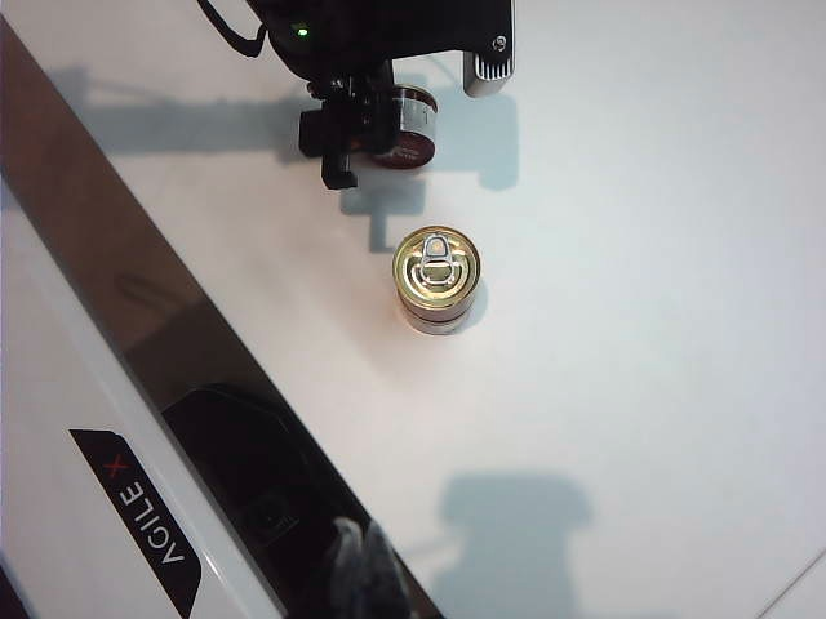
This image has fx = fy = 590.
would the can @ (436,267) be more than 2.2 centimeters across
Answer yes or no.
yes
